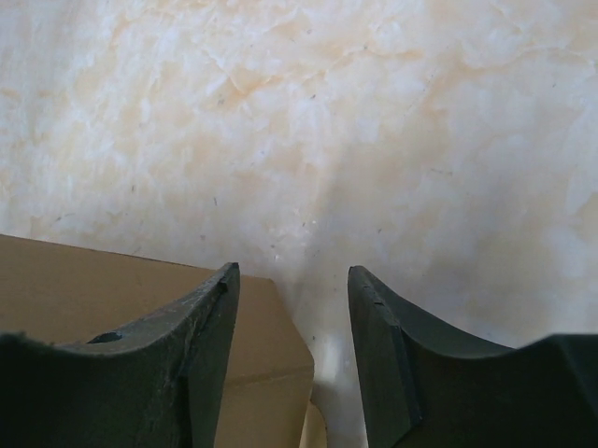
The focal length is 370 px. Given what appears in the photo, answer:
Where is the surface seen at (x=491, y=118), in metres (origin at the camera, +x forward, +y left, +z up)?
(0.200, -0.106, 0.060)

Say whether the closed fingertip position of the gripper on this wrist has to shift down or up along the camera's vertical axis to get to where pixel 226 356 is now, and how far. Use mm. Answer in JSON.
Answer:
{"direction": "down", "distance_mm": 24}

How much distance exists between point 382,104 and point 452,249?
0.101 metres

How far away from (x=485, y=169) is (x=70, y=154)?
0.417 m

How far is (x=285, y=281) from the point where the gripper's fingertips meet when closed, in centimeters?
10.6

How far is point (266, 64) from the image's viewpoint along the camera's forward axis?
281 mm

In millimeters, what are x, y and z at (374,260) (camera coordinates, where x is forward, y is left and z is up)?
(224, -46, -21)

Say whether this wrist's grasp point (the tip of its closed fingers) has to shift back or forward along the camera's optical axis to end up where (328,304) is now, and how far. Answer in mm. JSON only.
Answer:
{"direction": "forward", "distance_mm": 87}

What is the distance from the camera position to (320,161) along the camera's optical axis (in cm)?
24.9

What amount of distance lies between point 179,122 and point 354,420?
0.271m

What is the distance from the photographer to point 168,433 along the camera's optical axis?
0.074m

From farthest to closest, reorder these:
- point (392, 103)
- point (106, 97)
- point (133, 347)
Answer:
point (106, 97), point (392, 103), point (133, 347)

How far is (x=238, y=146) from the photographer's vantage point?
286 mm

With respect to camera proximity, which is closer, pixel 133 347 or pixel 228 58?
pixel 133 347

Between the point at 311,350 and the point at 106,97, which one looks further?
the point at 106,97

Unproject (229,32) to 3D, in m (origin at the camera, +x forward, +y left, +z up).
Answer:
(0.304, 0.058, 0.163)

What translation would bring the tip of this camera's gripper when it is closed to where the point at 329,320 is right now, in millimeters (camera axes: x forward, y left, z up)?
(86, -23, -40)

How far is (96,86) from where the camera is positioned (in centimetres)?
39.5

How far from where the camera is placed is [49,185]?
423 millimetres

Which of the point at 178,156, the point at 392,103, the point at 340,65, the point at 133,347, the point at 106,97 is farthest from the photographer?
the point at 106,97

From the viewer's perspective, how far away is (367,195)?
0.757ft

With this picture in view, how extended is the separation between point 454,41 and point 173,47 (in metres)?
0.250

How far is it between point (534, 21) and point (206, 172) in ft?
0.782

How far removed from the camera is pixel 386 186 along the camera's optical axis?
0.225m

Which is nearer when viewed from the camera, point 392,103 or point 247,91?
point 392,103

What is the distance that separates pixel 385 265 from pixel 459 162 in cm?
7.2

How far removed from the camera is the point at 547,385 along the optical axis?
3.9 cm
